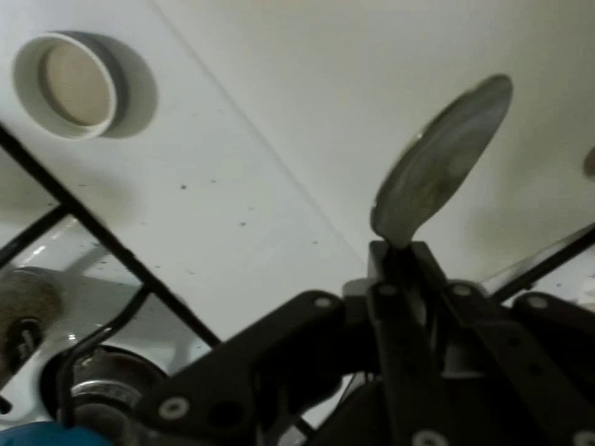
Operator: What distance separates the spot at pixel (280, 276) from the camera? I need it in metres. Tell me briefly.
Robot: It's about 0.238 meters away.
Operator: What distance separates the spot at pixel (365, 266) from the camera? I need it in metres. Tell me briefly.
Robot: That's 0.230 meters.
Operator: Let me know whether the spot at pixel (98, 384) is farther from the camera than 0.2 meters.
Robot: Yes
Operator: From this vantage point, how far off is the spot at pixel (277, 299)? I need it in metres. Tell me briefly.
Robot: The camera is 0.244 meters from the spot at pixel (277, 299).
